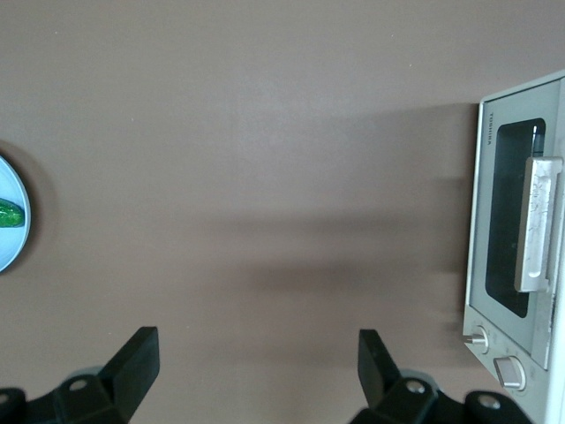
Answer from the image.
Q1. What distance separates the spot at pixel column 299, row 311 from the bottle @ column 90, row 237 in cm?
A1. can't see any bottle

Q2. Locate the shut oven door and estimate the distance from the camera (cm).
A2. column 512, row 225, 39.7 centimeters

Q3. Estimate the camera's range to the spot at pixel column 463, row 259. (Unit: cm)
A3. around 52.5 centimeters

